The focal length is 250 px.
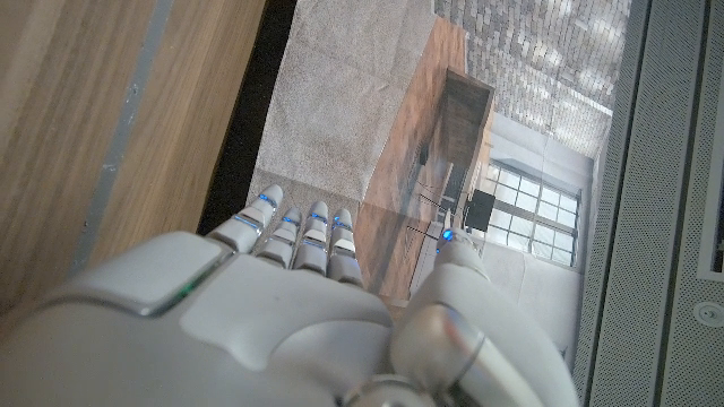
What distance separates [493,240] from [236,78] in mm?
573

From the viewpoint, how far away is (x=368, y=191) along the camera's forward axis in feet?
1.53

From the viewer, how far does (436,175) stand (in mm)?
503

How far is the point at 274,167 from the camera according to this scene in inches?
16.66

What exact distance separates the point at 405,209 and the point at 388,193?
0.147ft

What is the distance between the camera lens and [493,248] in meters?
0.54

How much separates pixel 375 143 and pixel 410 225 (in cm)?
16.1

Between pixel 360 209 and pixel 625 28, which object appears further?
pixel 625 28

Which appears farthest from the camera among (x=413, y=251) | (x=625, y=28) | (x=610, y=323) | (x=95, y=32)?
(x=610, y=323)

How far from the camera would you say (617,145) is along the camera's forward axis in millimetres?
1142

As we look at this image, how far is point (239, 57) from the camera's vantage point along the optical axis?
406 millimetres

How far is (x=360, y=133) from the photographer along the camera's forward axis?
46.4cm

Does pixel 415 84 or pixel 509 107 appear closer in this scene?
pixel 415 84

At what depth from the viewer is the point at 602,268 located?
43.80 inches

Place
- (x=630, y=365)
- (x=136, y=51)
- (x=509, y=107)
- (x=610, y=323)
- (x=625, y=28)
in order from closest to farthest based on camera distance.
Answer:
1. (x=136, y=51)
2. (x=509, y=107)
3. (x=625, y=28)
4. (x=630, y=365)
5. (x=610, y=323)

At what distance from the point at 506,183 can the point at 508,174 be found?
0.02 m

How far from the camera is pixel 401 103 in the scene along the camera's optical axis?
48.5cm

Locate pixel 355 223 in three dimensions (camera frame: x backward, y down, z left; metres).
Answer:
(-0.459, 0.023, 0.002)

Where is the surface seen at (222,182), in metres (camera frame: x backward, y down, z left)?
(-0.438, -0.044, 0.235)

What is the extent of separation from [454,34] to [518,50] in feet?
0.54

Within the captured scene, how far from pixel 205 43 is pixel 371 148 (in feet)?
0.92

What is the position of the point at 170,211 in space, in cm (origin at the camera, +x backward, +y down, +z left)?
(-32.5, 0.3, 24.2)

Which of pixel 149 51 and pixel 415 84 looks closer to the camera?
pixel 149 51
